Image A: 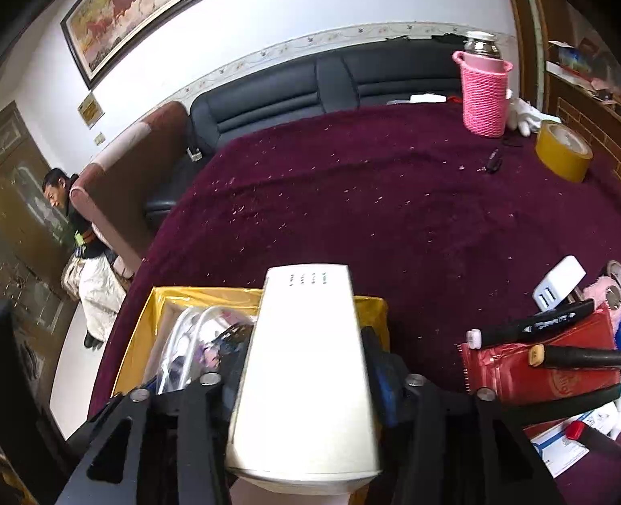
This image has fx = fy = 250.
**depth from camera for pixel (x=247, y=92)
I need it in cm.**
approximately 113.2 centimeters

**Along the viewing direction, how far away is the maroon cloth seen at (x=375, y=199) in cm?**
approximately 27.2 centimeters

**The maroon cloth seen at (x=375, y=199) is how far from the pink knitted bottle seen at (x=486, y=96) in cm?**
approximately 27.0 centimeters

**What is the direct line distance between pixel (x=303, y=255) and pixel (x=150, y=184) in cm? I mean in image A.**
approximately 131.1 centimeters

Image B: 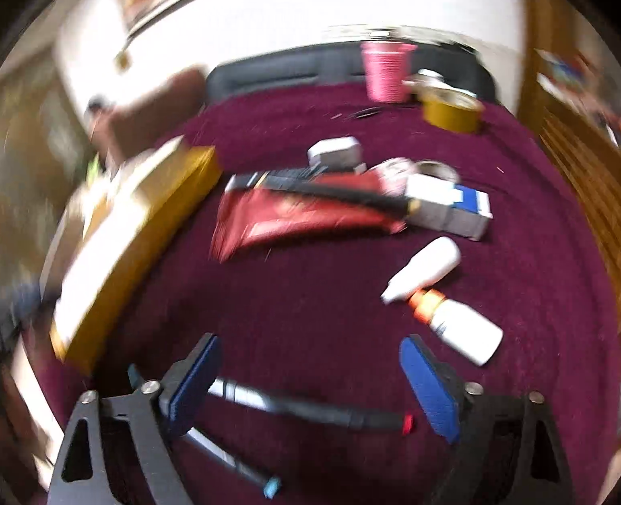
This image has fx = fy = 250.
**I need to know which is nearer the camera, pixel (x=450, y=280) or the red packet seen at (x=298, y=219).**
pixel (x=450, y=280)

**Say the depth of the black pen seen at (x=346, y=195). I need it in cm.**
approximately 20.6 centimeters

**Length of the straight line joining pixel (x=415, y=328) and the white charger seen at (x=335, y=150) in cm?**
approximately 19.8 centimeters

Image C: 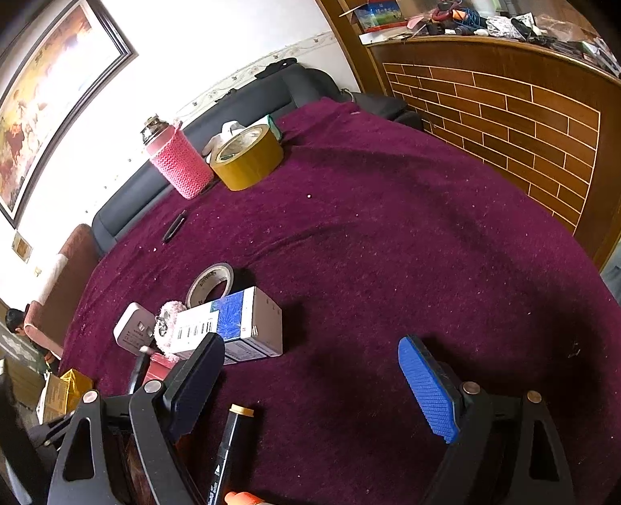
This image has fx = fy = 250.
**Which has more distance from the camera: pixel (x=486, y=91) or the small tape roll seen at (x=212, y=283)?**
pixel (x=486, y=91)

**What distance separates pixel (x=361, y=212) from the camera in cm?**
approximately 20.4 centimeters

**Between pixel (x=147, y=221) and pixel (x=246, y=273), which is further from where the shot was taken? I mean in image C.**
pixel (x=147, y=221)

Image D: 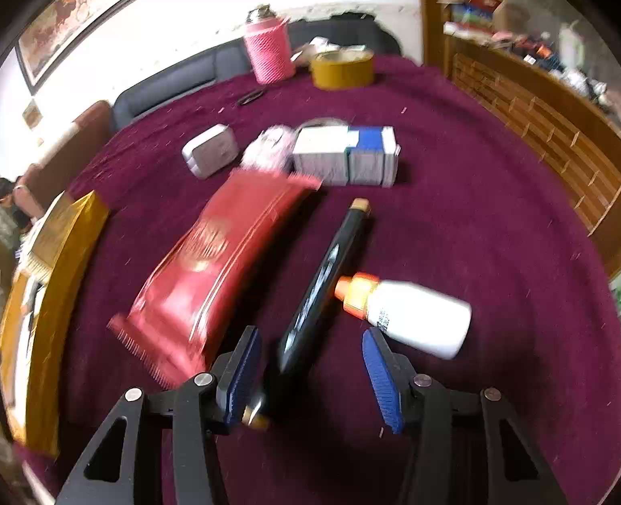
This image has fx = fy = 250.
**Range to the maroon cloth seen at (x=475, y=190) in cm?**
approximately 17.3 centimeters

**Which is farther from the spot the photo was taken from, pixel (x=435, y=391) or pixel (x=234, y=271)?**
pixel (x=234, y=271)

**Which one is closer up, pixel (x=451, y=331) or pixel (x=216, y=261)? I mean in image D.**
pixel (x=451, y=331)

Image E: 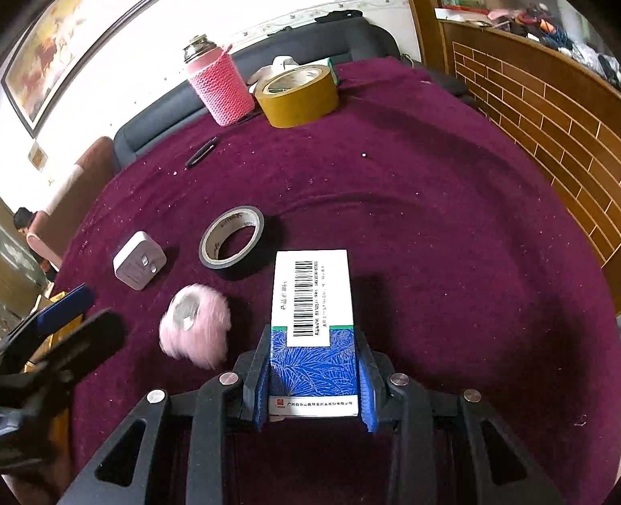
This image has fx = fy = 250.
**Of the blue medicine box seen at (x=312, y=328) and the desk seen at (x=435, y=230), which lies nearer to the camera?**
the blue medicine box

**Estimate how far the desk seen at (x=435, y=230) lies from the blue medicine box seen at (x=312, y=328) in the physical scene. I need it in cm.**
approximately 10.3 centimeters

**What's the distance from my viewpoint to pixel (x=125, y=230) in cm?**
approximately 30.6 centimeters

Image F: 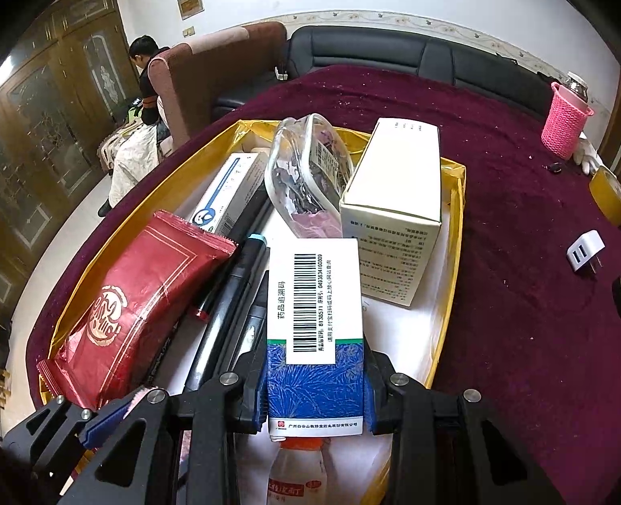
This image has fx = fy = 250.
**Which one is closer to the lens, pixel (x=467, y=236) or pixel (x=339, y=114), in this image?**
pixel (x=467, y=236)

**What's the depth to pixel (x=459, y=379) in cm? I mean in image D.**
approximately 10.0 centimeters

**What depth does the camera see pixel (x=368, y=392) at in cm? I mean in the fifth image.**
approximately 7.3 centimeters

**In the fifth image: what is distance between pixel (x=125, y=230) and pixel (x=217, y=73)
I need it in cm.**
approximately 28.8 centimeters

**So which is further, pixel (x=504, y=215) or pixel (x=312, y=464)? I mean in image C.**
pixel (x=504, y=215)

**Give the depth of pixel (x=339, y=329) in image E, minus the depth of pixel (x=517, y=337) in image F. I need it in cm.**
-2.4 centimeters

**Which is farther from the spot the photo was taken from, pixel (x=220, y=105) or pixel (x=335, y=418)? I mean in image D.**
pixel (x=220, y=105)

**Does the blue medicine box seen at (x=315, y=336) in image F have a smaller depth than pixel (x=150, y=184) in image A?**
yep

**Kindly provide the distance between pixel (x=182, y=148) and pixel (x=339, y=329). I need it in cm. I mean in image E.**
approximately 46.8 centimeters

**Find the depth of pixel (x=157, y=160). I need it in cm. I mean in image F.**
approximately 129.4 centimeters

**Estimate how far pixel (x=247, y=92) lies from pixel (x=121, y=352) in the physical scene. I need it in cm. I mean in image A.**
approximately 136.6 centimeters

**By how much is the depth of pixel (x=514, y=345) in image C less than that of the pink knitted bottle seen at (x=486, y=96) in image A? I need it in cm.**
16.3 centimeters

